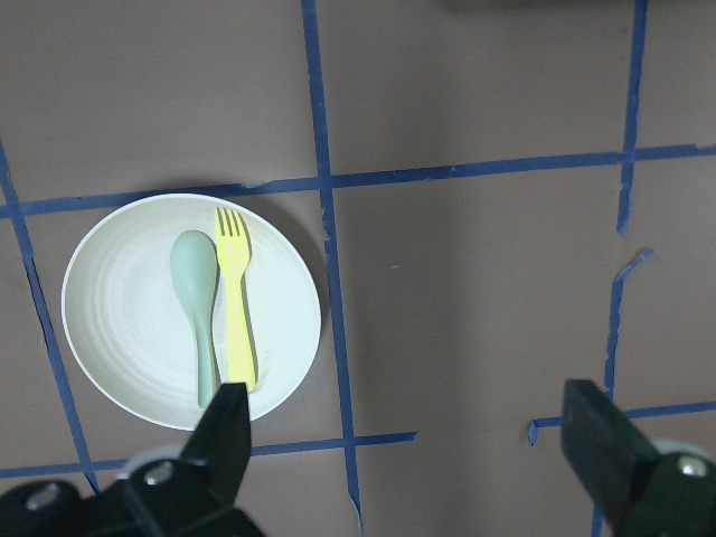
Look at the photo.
Give me the range from the camera to the plate at pixel <124, 335>.
=> Roughly 438mm from the viewpoint.
Depth reading at the spot at pixel <662, 151>?
=> Close to 415mm.
By how much does the camera's distance to the spot at pixel <45, 392> exceed its distance to the spot at pixel <107, 82>?
=> Roughly 69mm farther from the camera.
Depth estimate for the fork at pixel <237, 313>, please.
=> The depth is 423mm.
distance camera the spot at pixel <591, 352>
=> Looks like 463mm.
